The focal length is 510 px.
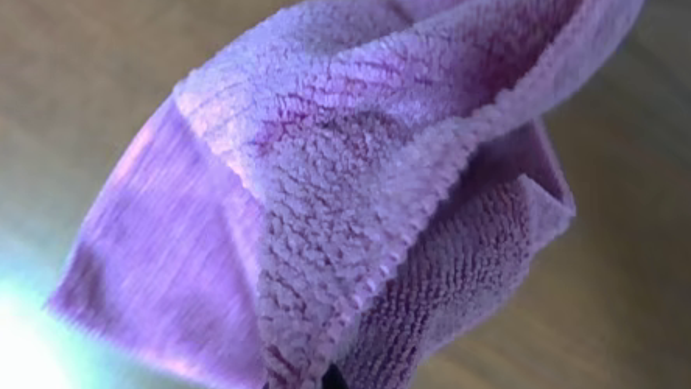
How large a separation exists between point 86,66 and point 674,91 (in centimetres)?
28.9

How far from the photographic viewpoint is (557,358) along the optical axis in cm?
25.7

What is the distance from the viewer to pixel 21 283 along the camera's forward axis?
0.661 feet

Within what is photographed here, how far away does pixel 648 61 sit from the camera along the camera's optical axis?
0.900ft

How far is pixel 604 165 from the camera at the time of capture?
267 millimetres

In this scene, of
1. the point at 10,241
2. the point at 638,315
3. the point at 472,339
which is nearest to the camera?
the point at 10,241

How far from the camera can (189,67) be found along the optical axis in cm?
22.2

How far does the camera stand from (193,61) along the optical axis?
8.74 inches

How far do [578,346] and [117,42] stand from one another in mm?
263

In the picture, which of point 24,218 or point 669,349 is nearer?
point 24,218

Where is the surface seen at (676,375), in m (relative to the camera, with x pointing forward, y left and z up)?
(0.272, -0.172, -0.095)

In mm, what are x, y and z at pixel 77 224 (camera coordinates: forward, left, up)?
(207, 116, -13)

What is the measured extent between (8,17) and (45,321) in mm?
131

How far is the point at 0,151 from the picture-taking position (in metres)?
0.202

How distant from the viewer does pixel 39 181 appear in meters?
0.205

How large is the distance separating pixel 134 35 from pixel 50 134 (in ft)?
0.185

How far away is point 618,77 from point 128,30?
9.40 inches

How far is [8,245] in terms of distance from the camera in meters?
0.201

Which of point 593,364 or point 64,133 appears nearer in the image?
point 64,133

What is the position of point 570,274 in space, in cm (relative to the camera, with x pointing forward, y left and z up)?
(26.0, -11.2, -4.0)

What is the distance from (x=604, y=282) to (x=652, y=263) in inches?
1.15

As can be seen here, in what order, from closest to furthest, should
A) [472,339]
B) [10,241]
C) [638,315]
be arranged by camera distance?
[10,241]
[472,339]
[638,315]
